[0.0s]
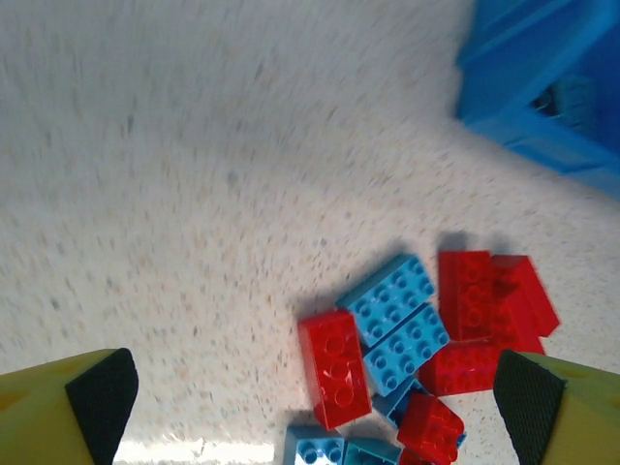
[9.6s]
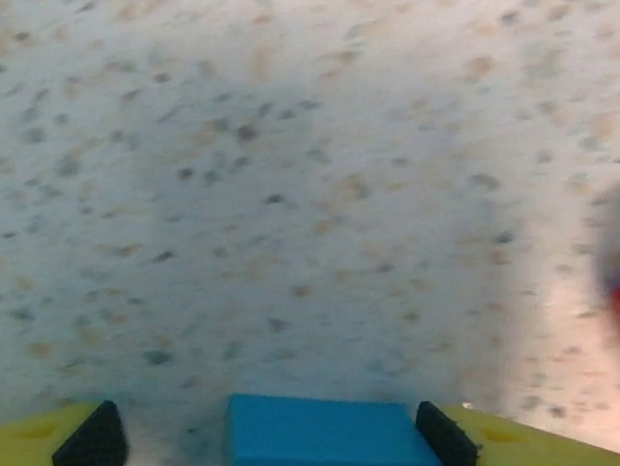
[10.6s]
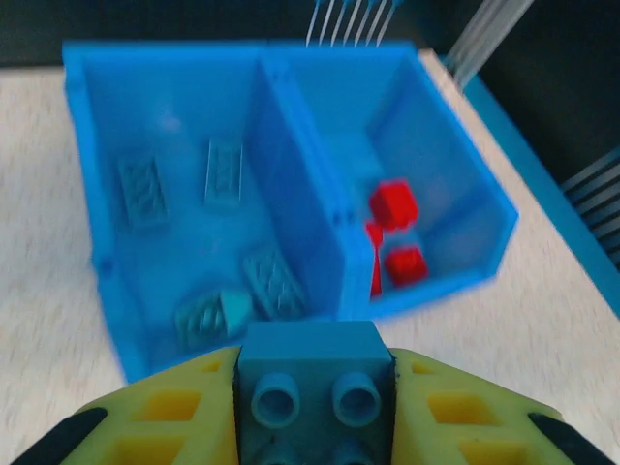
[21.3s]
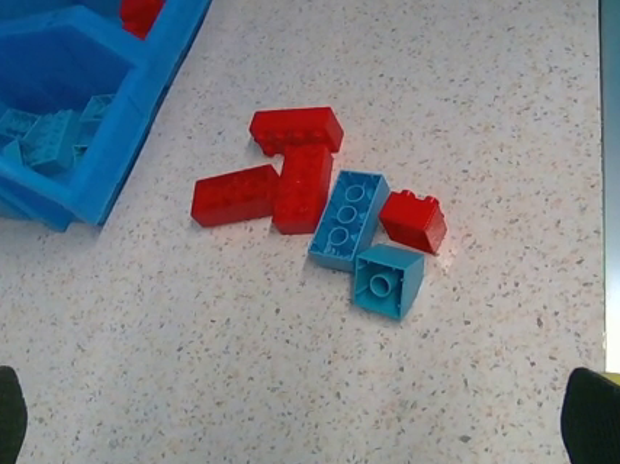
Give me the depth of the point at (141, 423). 37.1 centimetres.
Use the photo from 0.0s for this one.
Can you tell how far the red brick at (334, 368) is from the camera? 22.7 centimetres.
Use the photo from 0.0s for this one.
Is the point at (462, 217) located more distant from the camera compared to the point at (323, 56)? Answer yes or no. Yes.
